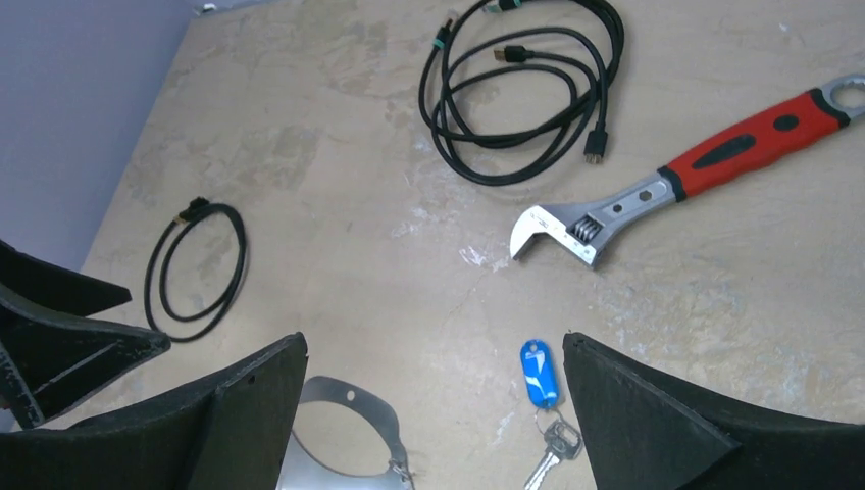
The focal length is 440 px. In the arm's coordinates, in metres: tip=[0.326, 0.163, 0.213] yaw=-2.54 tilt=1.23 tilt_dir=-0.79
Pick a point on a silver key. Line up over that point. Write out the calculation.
Silver key: pixel (563, 438)
Spot straight below the gripper: (562, 378)
Gap right in the image ~ -0.004 m
Gap up in the image ~ -0.039 m
Image right, in the arm's axes = (cos(yaw), sin(yaw)) = (cos(-2.54), sin(-2.54)) = (-0.824, -0.566)
Image up, in the arm's axes = (-sin(yaw), cos(yaw)) = (0.566, -0.824)
Move = gap right * image right + gap up * image up = -0.004 * (-0.824, -0.566) + (-0.039) * (0.566, -0.824) = (-0.019, 0.034) m
New position = tip + move = (0.326, 0.163) + (-0.019, 0.034) = (0.307, 0.197) m
Length of the move = sqrt((-0.019)**2 + 0.034**2) = 0.039 m
Already lined up (within 0.02 m)? 0.039 >= 0.02, so no
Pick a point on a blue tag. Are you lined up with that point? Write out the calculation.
Blue tag: pixel (539, 370)
Spot straight below the gripper: (562, 378)
Gap right in the image ~ -0.015 m
Gap up in the image ~ 0.007 m
Image right, in the arm's axes = (cos(yaw), sin(yaw)) = (cos(-2.54), sin(-2.54)) = (-0.824, -0.566)
Image up, in the arm's axes = (-sin(yaw), cos(yaw)) = (0.566, -0.824)
Move = gap right * image right + gap up * image up = -0.015 * (-0.824, -0.566) + 0.007 * (0.566, -0.824) = (0.016, 0.003) m
New position = tip + move = (0.326, 0.163) + (0.016, 0.003) = (0.342, 0.166) m
Length of the move = sqrt(0.016**2 + 0.003**2) = 0.016 m
Lined up (within 0.02 m)? 0.016 < 0.02, so yes
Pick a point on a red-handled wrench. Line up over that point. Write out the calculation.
Red-handled wrench: pixel (806, 117)
Spot straight below the gripper: (562, 378)
Gap right in the image ~ 0.177 m
Gap up in the image ~ 0.155 m
Image right, in the arm's axes = (cos(yaw), sin(yaw)) = (cos(-2.54), sin(-2.54)) = (-0.824, -0.566)
Image up, in the arm's axes = (-sin(yaw), cos(yaw)) = (0.566, -0.824)
Move = gap right * image right + gap up * image up = 0.177 * (-0.824, -0.566) + 0.155 * (0.566, -0.824) = (-0.058, -0.228) m
New position = tip + move = (0.326, 0.163) + (-0.058, -0.228) = (0.268, -0.065) m
Length of the move = sqrt((-0.058)**2 + (-0.228)**2) = 0.235 m
Already lined up (within 0.02 m)? 0.235 >= 0.02, so no
